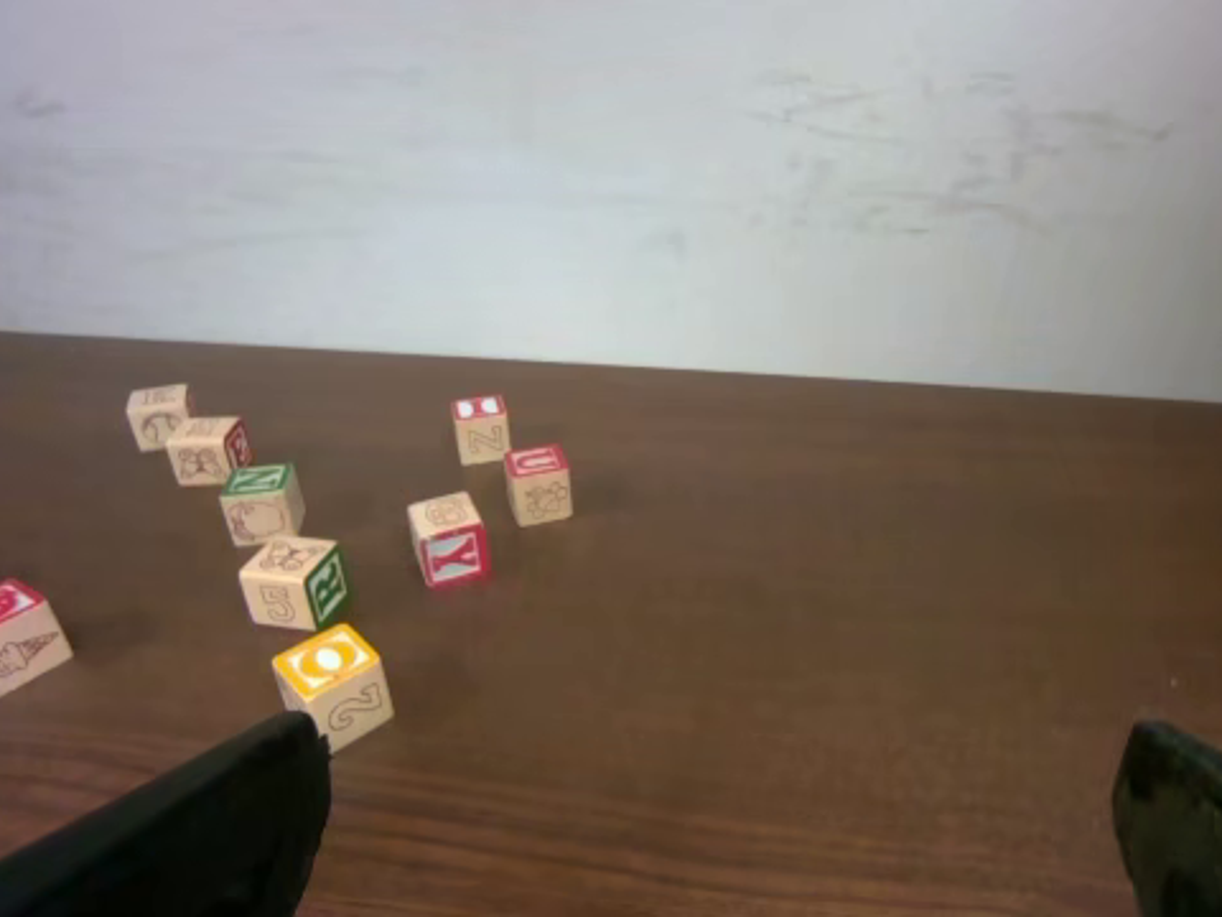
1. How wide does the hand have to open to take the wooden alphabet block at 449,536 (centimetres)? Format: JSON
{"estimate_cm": 3.3}
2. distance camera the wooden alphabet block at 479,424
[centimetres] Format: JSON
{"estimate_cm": 49.2}
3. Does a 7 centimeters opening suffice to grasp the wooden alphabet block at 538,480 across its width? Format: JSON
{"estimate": true}
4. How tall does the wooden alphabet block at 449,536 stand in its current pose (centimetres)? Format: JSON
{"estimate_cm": 3.2}
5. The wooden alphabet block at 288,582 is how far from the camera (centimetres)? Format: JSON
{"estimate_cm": 35.1}
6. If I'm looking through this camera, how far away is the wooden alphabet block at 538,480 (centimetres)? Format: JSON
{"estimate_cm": 43.5}
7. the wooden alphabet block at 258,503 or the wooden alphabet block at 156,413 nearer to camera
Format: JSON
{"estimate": "wooden alphabet block at 258,503"}
